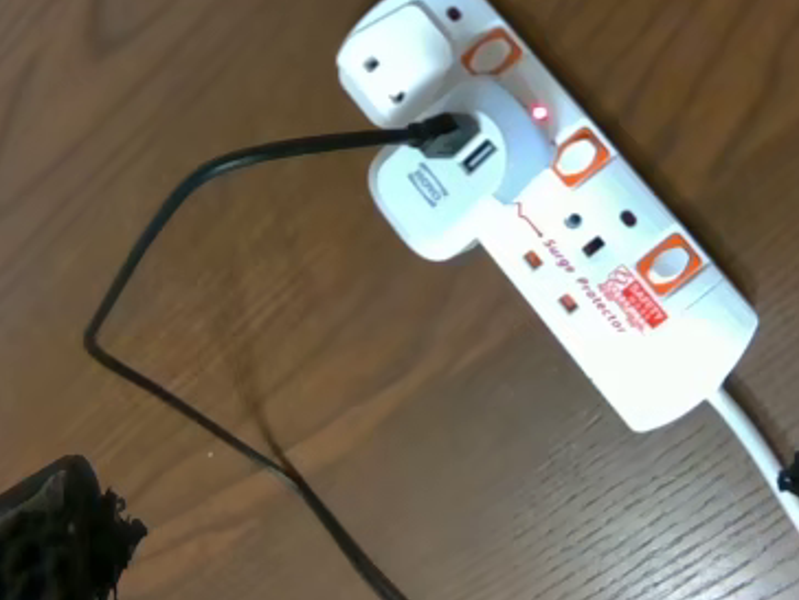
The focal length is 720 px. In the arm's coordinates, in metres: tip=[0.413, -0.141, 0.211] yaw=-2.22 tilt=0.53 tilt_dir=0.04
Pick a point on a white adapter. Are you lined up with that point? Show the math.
White adapter: at (433, 194)
Where the gripper would land: (613, 313)
Error right in the image ≈ -0.061 m
Error up in the image ≈ 0.045 m
Image right, in the arm's axes = (cos(yaw), sin(yaw)) = (cos(-2.22), sin(-2.22)) = (-0.605, -0.797)
Image up, in the arm's axes = (-sin(yaw), cos(yaw)) = (0.797, -0.605)
Move = error right × image right + error up × image up = -0.061 × (-0.605, -0.797) + 0.045 × (0.797, -0.605) = (0.073, 0.021) m
Target = tip + move = (0.413, -0.141) + (0.073, 0.021) = (0.486, -0.120) m
Distance to move = √(0.073² + 0.021²) = 0.076 m
Lined up (within 0.02 m)? 0.076 ≥ 0.02, so no
